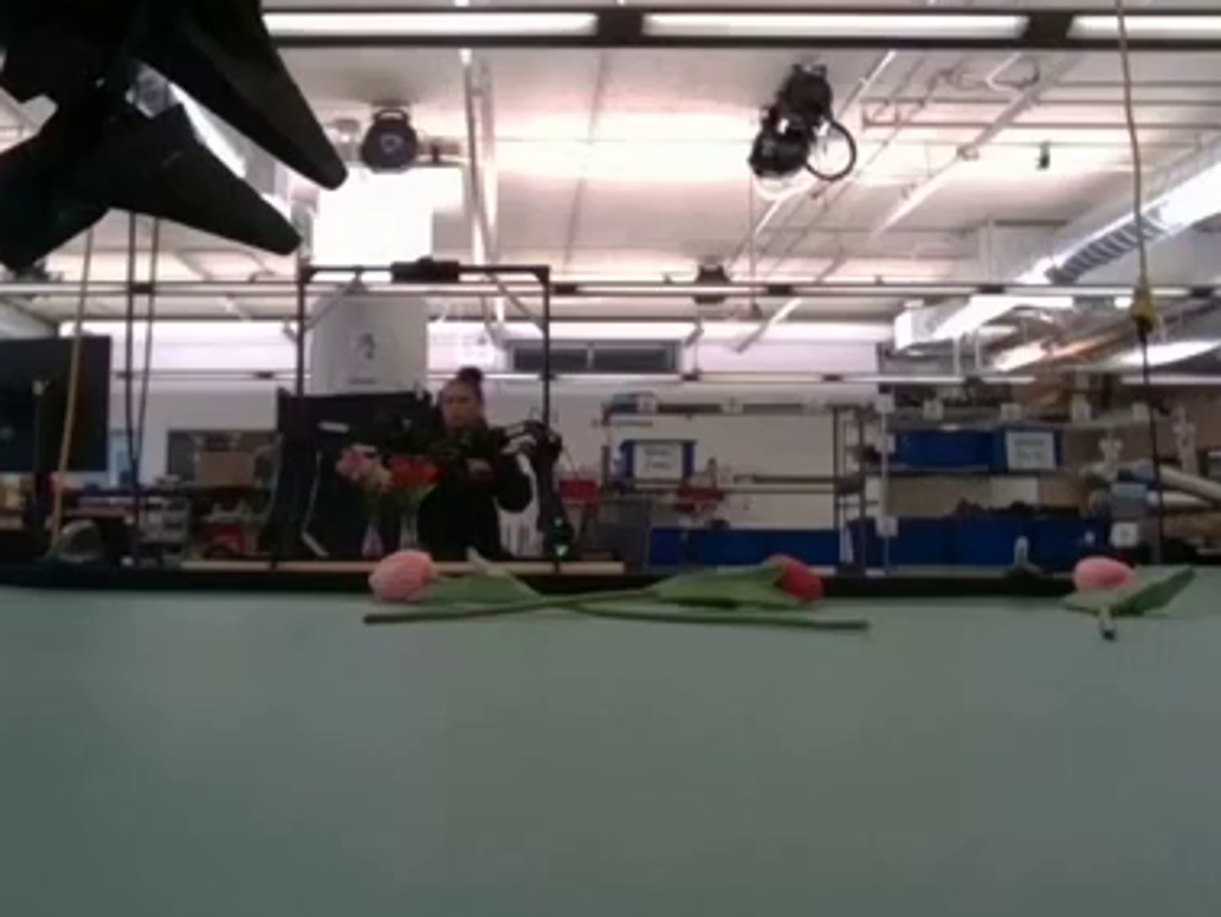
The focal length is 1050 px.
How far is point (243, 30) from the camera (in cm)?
34.7
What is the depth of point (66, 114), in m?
0.359
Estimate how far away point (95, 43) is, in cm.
33.9
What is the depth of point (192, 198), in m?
0.365
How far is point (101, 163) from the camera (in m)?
0.354
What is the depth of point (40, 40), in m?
0.332
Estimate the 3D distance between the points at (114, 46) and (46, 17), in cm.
2.8
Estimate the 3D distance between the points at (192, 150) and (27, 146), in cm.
6.0
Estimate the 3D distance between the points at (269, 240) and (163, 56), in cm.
7.2
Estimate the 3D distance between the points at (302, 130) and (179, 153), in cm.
5.8
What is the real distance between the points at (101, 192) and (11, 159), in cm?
4.2
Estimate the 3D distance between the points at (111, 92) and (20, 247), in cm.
6.6
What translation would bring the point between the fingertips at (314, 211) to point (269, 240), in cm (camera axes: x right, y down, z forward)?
-1.7, 1.0, 0.4
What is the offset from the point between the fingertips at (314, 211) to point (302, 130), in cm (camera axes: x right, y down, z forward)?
-0.1, -2.2, -2.1
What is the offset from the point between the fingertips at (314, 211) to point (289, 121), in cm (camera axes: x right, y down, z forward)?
-0.4, -2.4, -2.5
